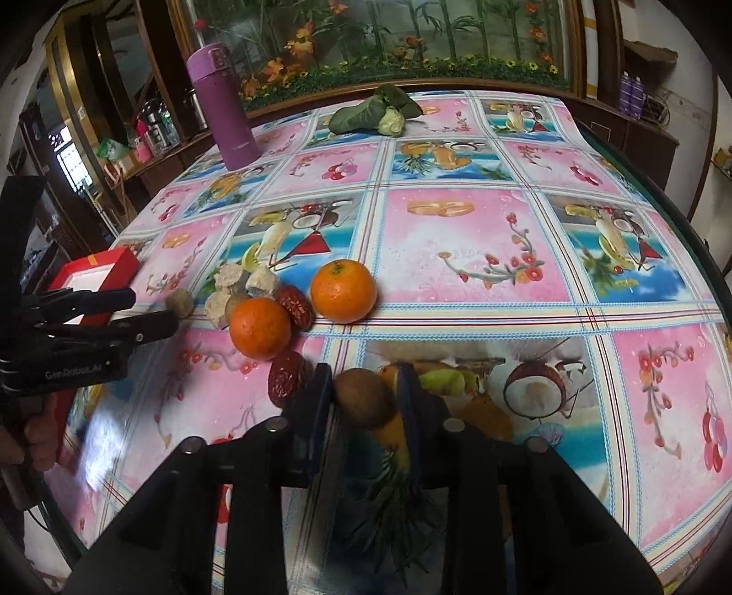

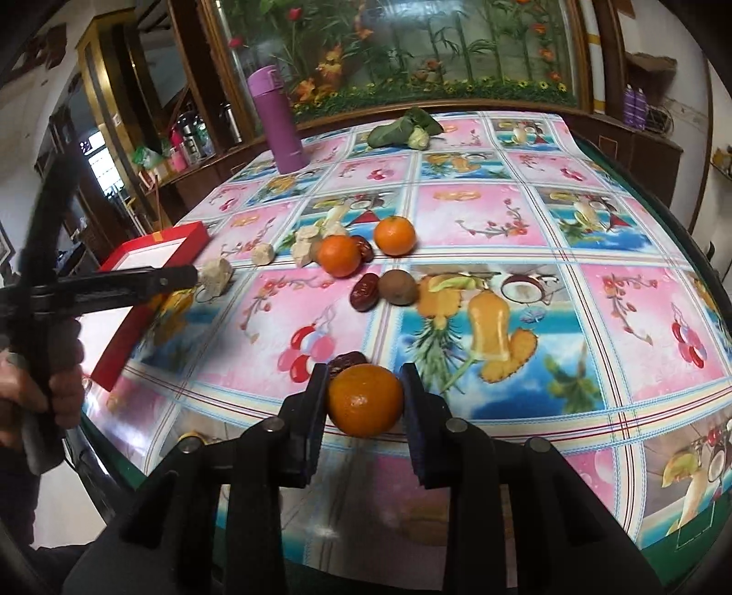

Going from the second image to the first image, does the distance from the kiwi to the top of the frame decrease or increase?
increase
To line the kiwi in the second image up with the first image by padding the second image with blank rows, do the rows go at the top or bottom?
top
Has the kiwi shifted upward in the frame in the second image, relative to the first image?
yes
